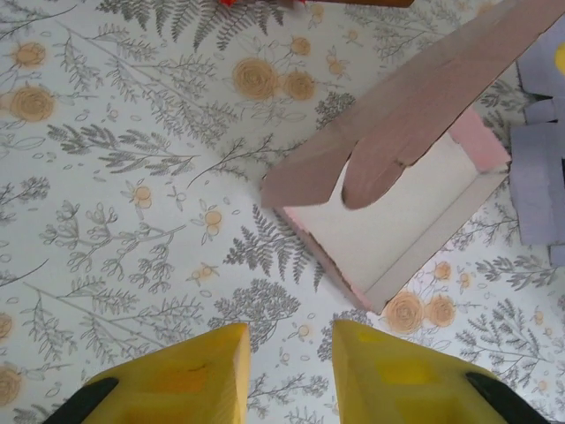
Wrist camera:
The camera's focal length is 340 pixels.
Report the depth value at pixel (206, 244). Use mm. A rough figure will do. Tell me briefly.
About 279 mm from the camera.
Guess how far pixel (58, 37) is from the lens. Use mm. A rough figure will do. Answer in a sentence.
That's 268 mm.
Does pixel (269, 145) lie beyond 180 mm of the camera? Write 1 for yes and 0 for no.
1
